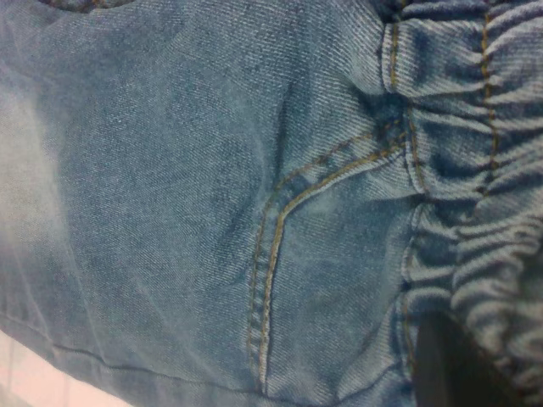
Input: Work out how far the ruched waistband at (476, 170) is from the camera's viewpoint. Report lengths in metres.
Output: 0.159 metres
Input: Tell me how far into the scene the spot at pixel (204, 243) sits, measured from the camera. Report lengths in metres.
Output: 0.245 metres
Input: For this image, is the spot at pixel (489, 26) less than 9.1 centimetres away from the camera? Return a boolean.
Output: False
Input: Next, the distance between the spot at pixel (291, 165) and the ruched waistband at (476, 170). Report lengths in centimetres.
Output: 7.0 centimetres
